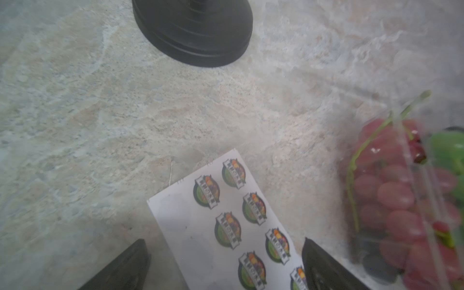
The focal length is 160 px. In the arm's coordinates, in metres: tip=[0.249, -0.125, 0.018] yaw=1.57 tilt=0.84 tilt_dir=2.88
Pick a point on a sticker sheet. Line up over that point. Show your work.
Sticker sheet: at (231, 244)
Where the gripper would land: (219, 240)
Gap right in the image ≈ 0.008 m
Gap up in the image ≈ -0.003 m
Image right, in the arm's axes = (cos(yaw), sin(yaw)) = (cos(1.57), sin(1.57)) = (0.001, 1.000)
Image up, in the arm's axes = (-sin(yaw), cos(yaw)) = (-1.000, 0.001)
Move = gap right · image right + gap up · image up = 0.008 · (0.001, 1.000) + (-0.003) · (-1.000, 0.001) = (0.003, 0.008) m
New position = tip + move = (0.249, -0.125) + (0.003, 0.008) = (0.252, -0.117) m
Distance to move = √(0.003² + 0.008²) = 0.009 m
Lined up to begin with (within 0.02 m)? 0.009 < 0.02, so yes
